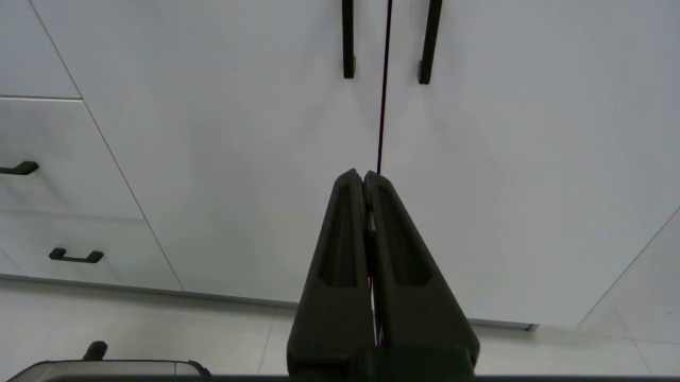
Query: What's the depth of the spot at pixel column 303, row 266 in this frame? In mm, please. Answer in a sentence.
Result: The spot at pixel column 303, row 266 sits 605 mm from the camera.
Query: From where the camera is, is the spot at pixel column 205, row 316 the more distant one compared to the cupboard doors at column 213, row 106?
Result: yes
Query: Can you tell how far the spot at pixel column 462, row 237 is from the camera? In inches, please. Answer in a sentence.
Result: In this image, the depth of the spot at pixel column 462, row 237 is roughly 20.1 in.
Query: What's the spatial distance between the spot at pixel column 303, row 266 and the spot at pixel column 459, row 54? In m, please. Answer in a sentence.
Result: The estimated distance from the spot at pixel column 459, row 54 to the spot at pixel column 303, row 266 is 0.415 m.
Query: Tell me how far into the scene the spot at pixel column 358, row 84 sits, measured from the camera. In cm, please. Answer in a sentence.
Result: In camera coordinates, the spot at pixel column 358, row 84 has a depth of 37.8 cm.
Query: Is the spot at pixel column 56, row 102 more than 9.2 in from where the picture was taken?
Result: yes
